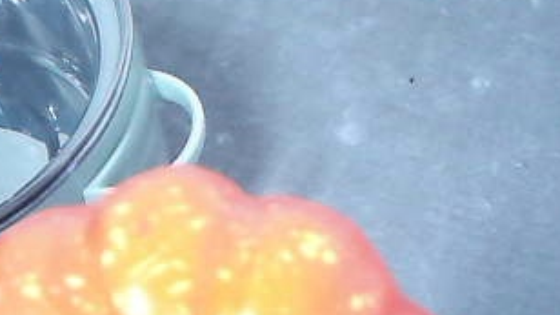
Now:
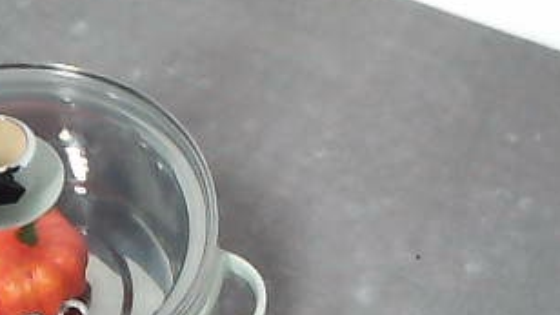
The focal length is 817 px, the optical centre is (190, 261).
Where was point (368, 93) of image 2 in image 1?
out of view
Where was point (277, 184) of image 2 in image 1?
[233, 22]
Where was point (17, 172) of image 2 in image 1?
out of view
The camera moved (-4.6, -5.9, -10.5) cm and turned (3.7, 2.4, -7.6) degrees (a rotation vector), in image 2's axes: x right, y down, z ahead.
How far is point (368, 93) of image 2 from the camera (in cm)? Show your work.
Same point in image 1: out of view, so can't triangulate
Estimated depth ≈ 72.2 cm
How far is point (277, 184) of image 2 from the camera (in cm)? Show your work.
Same point in image 1: (233, 22)
Lens distortion: small
With the camera's turn undone = (233, 22) rotated by (-3.7, -2.4, 7.6) degrees = (226, 84)
Disparity in y = 84 − 184 = -100 px
Pixels from centre = 84 − 261 = -177 px
Depth = (focal length × move down − pixels from centre × move ahead) ÷ disparity = (817 × (-5.9) − (-177) × (-10.5)) ÷ (-100) = (-4820.3 − 1858.5) ÷ (-100) = -6678.8 ÷ (-100) = 66.8 cm
